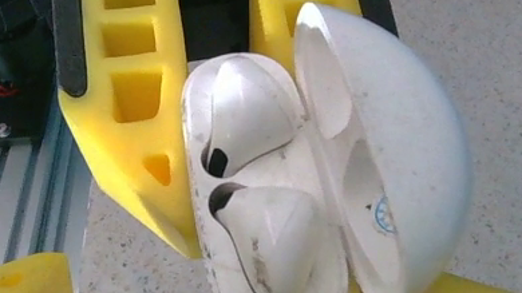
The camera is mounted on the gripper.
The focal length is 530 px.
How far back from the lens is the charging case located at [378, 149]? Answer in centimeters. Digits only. 7
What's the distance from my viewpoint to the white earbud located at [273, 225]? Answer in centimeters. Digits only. 7
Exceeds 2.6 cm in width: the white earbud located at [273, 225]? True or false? False
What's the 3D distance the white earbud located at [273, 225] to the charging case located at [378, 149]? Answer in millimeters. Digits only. 18
